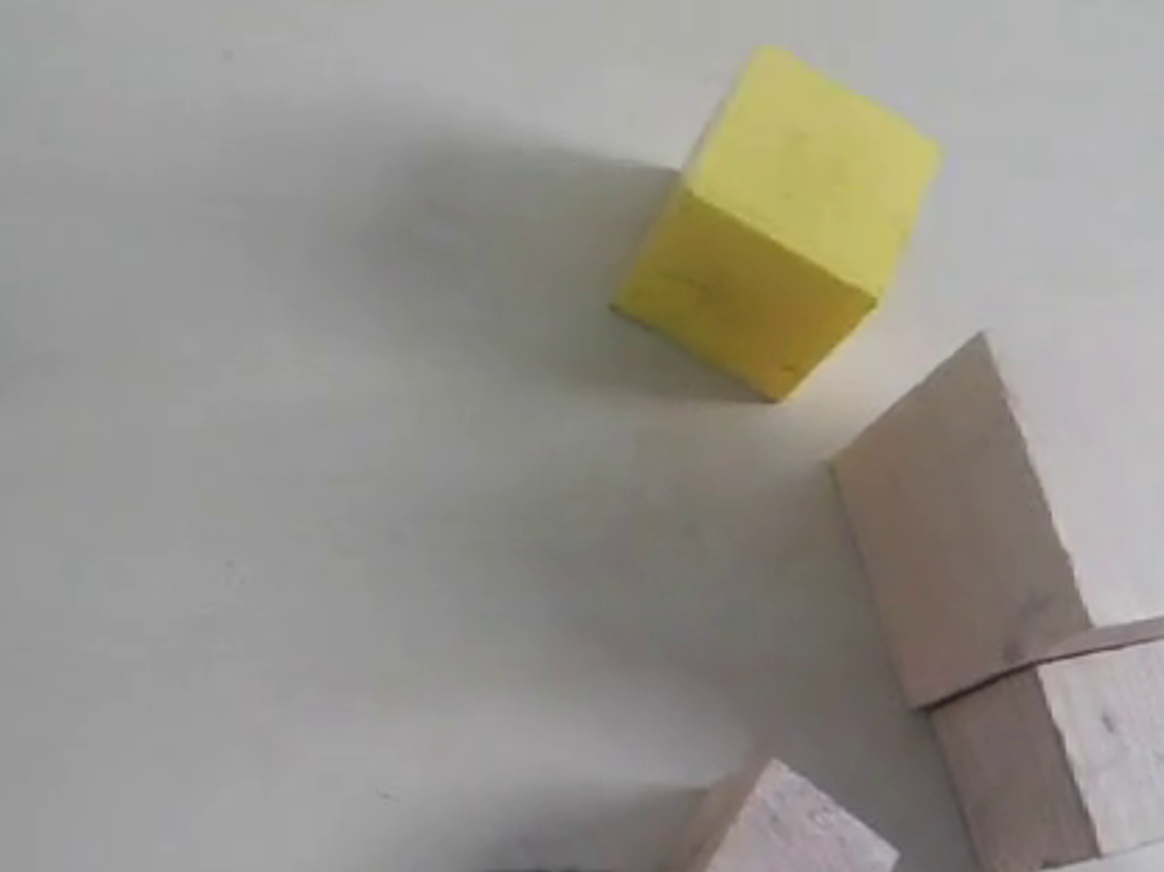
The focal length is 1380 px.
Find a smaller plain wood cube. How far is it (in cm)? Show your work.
Position in the image: (1084, 758)
Edge pixels: (1053, 664), (1115, 850)
Size in the image = √((1115 − 1053)² + (850 − 664)²) = 196 px
Real size ≈ 4.8 cm
Depth = focal length × real size ÷ size in the image = 1380 × 4.8 ÷ 196 = 33.8 cm
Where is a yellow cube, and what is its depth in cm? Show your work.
Position in the image: (772, 245)
Edge pixels: (685, 171), (884, 287)
Size in the image = √((884 − 685)² + (287 − 171)²) = 230 px
Real size ≈ 6.1 cm
Depth = focal length × real size ÷ size in the image = 1380 × 6.1 ÷ 230 = 36.6 cm
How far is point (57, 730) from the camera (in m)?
0.324
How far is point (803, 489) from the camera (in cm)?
41.3
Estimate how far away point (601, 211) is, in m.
0.423
